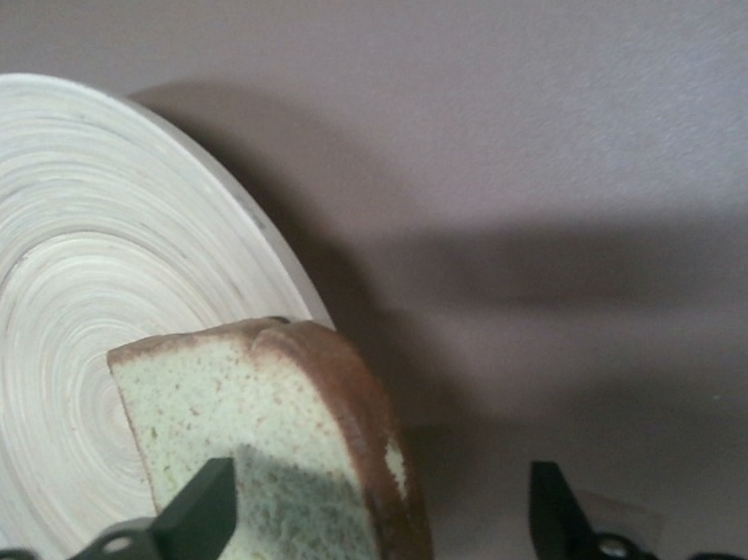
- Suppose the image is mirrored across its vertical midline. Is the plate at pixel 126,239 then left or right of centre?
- right
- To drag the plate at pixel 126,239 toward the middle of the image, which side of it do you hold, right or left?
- right
